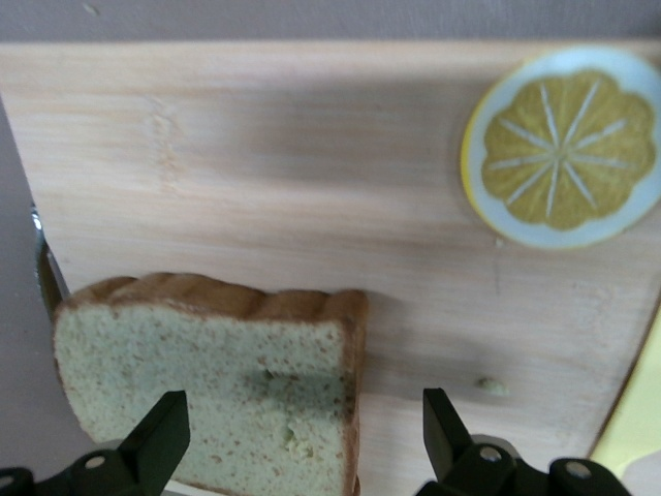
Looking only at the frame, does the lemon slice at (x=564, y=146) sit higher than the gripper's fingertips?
Yes.
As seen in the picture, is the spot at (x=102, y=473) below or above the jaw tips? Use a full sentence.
The spot at (x=102, y=473) appears below the jaw tips in the picture.
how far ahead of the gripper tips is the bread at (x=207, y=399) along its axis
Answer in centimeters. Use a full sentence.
Counting only the direction the gripper points, the bread at (x=207, y=399) is ahead of the jaw tips by 1.0 cm.
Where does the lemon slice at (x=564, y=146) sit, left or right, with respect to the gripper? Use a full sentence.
In the photo, the lemon slice at (x=564, y=146) is found to the right of the gripper.
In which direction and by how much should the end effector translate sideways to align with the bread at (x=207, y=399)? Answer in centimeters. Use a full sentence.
Laterally, the bread at (x=207, y=399) lies away from the gripper tips by 4.4 cm left.
